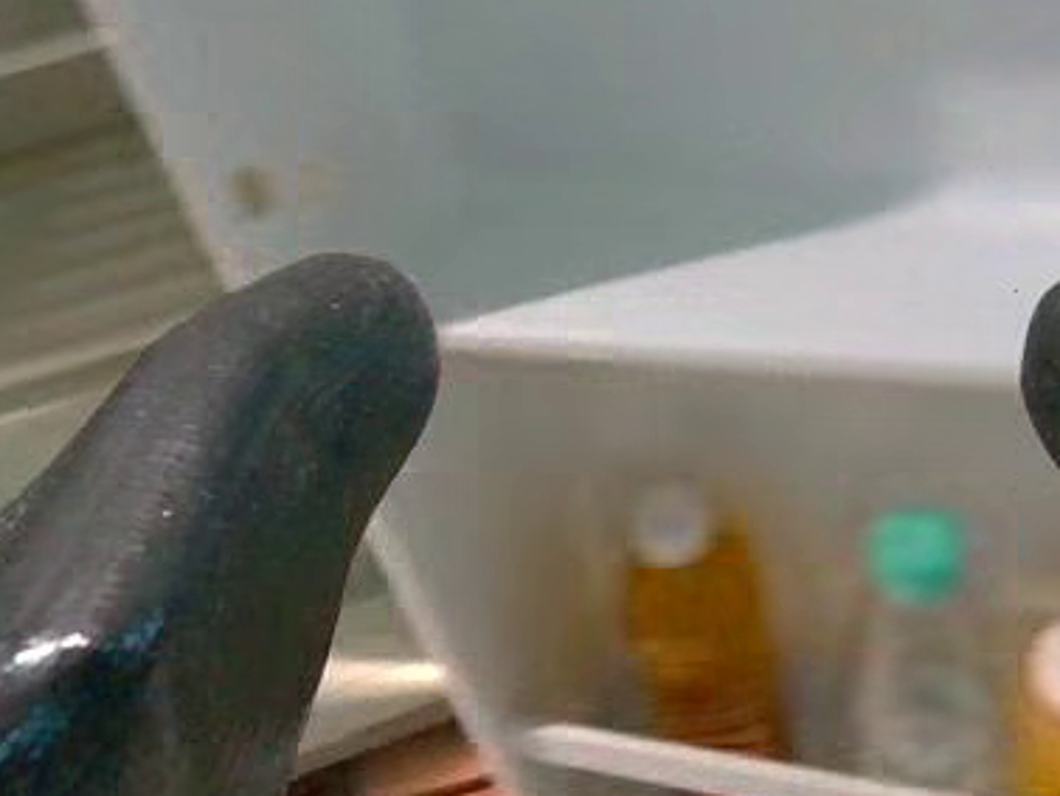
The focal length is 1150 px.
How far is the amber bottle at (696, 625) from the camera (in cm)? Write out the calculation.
Actual size ≈ 5.4 cm
Edge pixels: (631, 638), (763, 612)
Apparent size = √((763 − 631)² + (638 − 612)²) = 135 px
Depth = focal length × actual size / apparent size = 1150 × 5.4 / 135 = 46.0 cm
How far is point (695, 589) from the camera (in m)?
0.449
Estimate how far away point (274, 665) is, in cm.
7.2
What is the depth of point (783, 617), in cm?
46.7
